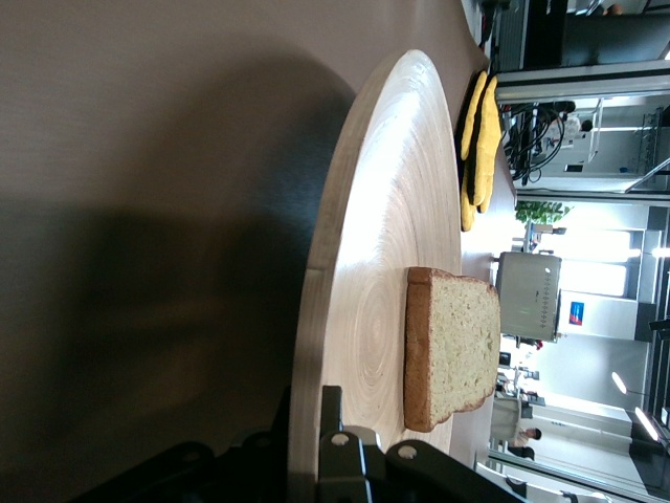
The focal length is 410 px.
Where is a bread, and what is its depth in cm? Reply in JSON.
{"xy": [452, 322], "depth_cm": 30.1}
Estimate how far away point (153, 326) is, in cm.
12.8
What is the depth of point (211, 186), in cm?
14.5
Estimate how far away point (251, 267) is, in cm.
17.0
